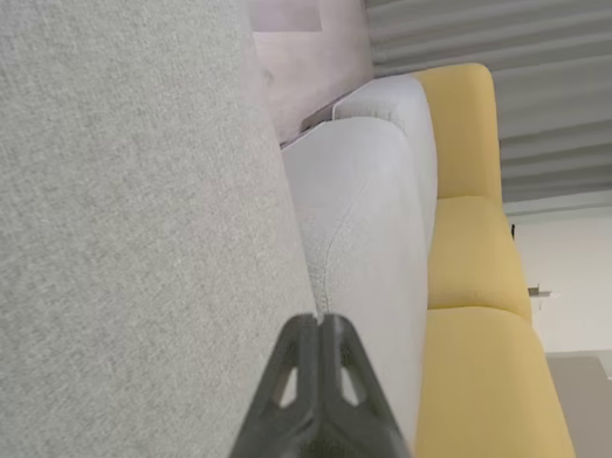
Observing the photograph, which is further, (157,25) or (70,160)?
(157,25)

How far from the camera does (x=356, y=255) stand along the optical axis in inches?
29.06

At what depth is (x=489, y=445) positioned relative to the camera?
3.578 feet

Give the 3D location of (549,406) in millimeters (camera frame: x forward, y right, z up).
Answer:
(1243, 551, -401)

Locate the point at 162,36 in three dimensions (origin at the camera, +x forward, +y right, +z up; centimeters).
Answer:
(24.8, -6.0, 8.0)

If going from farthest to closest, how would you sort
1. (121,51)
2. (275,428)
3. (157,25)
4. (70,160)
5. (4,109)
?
(157,25), (121,51), (70,160), (4,109), (275,428)

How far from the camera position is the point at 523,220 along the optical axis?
10.708 feet

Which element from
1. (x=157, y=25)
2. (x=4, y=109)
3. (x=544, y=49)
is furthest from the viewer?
(x=544, y=49)

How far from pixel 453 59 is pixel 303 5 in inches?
65.99

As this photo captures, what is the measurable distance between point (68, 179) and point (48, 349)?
0.172ft

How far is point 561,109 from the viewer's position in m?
3.418

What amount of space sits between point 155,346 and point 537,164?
367.9 cm

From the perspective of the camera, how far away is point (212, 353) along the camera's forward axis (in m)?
0.243

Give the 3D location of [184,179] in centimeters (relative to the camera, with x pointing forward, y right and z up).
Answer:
(24.5, -5.1, 2.1)

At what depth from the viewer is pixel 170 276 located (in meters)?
0.221

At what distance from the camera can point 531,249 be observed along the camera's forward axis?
9.290 feet

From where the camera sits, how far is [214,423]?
0.235 metres

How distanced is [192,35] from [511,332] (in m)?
1.446

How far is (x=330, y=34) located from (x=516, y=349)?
155.5 centimetres

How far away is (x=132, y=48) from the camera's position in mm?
224

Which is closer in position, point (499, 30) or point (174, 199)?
point (174, 199)

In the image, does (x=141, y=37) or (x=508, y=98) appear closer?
(x=141, y=37)
